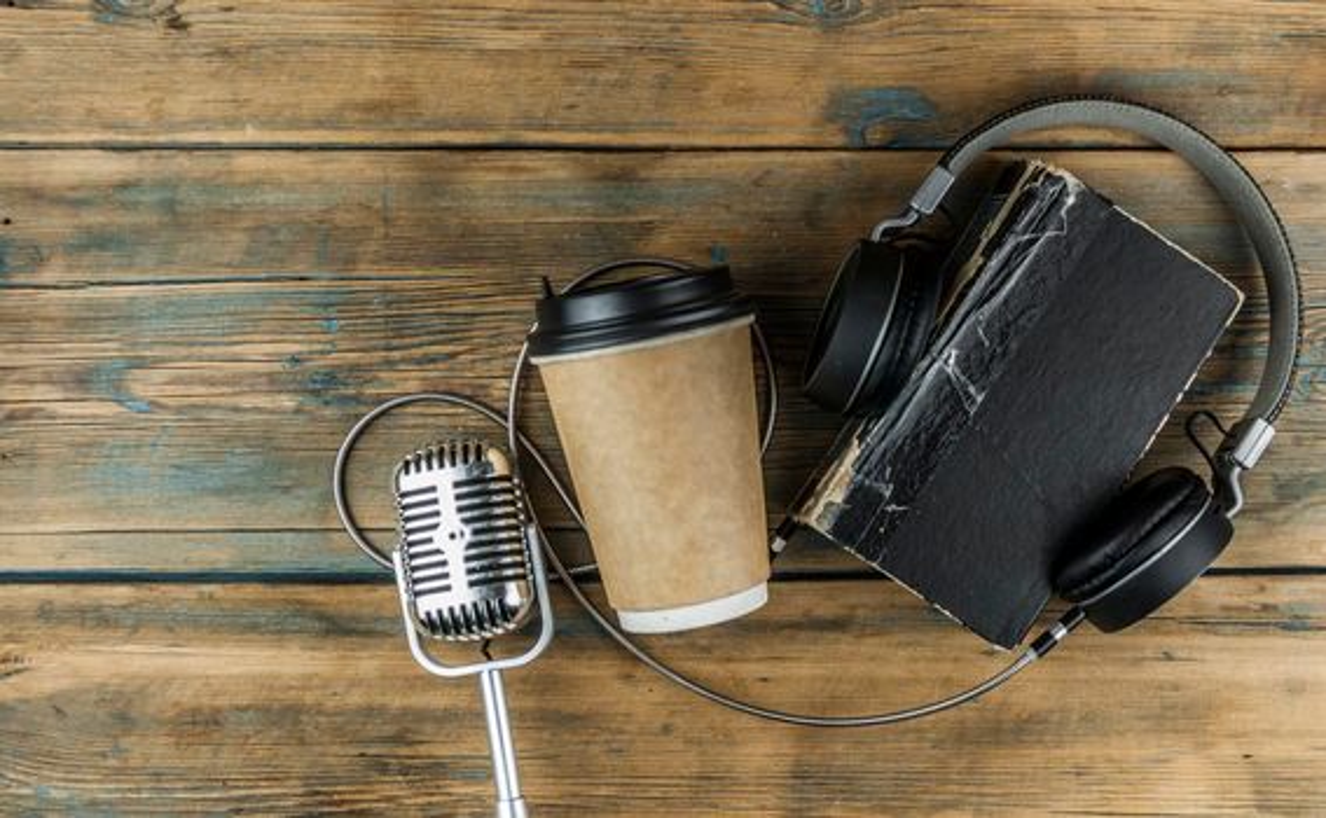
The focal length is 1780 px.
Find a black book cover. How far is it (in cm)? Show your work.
Position in the image: (1023, 403)
Endpoints: (901, 580), (1144, 225)
Span in pixels = √((1144 - 901)² + (580 - 225)²) = 430 px
Physical span ≈ 18.4 cm
Depth = focal length × physical span / span in pixels = 1780 × 18.4 / 430 = 76.2 cm
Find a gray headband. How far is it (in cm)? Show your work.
Position in the image: (1214, 176)
Endpoints: (999, 115), (1299, 297)
Span in pixels = √((1299 - 999)² + (297 - 115)²) = 351 px
Physical span ≈ 15.3 cm
Depth = focal length × physical span / span in pixels = 1780 × 15.3 / 351 = 77.6 cm
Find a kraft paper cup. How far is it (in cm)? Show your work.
Position in the image: (663, 445)
Endpoints: (630, 281), (695, 627)
Span in pixels = √((695 - 630)² + (627 - 281)²) = 352 px
Physical span ≈ 14.5 cm
Depth = focal length × physical span / span in pixels = 1780 × 14.5 / 352 = 73.3 cm
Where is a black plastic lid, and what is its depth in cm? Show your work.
Position in the image: (634, 312)
Endpoints: (529, 337), (742, 295)
Span in pixels = √((742 - 529)² + (337 - 295)²) = 217 px
Physical span ≈ 8.6 cm
Depth = focal length × physical span / span in pixels = 1780 × 8.6 / 217 = 70.5 cm
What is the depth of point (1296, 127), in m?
0.815
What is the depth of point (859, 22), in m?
0.810
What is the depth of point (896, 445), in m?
0.760
